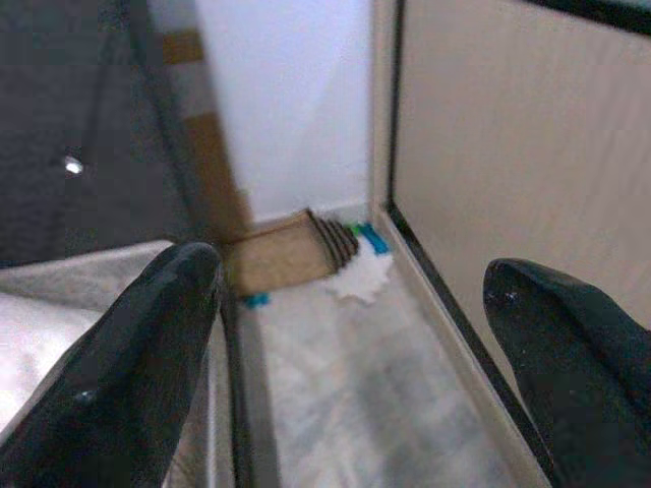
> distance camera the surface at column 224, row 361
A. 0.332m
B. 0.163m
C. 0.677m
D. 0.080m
C
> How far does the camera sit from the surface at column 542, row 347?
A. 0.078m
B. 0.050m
A
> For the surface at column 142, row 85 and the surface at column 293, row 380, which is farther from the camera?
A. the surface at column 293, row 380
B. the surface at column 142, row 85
A
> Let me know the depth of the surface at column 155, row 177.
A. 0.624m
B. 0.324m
A
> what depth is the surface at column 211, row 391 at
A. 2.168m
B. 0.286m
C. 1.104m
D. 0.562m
D
